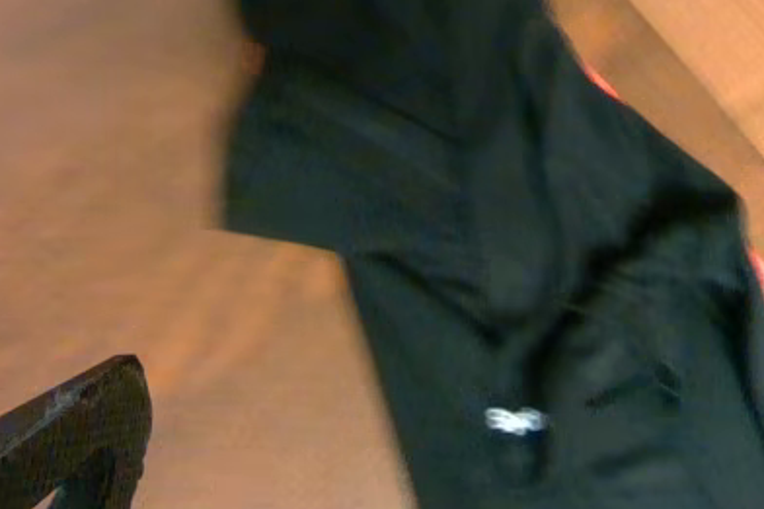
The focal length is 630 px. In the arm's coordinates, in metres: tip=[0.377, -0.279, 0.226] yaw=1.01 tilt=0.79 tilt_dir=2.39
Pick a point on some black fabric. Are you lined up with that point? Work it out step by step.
Black fabric: pixel (531, 231)
Where the gripper would land if lowered straight down: (367, 399)
Offset right in the image: about 0.079 m
Offset up in the image: about 0.084 m
Image right, in the arm's axes = (cos(yaw), sin(yaw)) = (cos(1.01), sin(1.01)) = (0.532, 0.847)
Image up, in the arm's axes = (-sin(yaw), cos(yaw)) = (-0.847, 0.532)
Move = offset right * image right + offset up * image up = 0.079 * (0.532, 0.847) + 0.084 * (-0.847, 0.532) = (-0.029, 0.112) m
New position = tip + move = (0.377, -0.279) + (-0.029, 0.112) = (0.348, -0.167) m
Length of the move = sqrt((-0.029)^2 + 0.112^2) = 0.116 m
Lined up (within 0.02 m)? 0.116 >= 0.02, so no
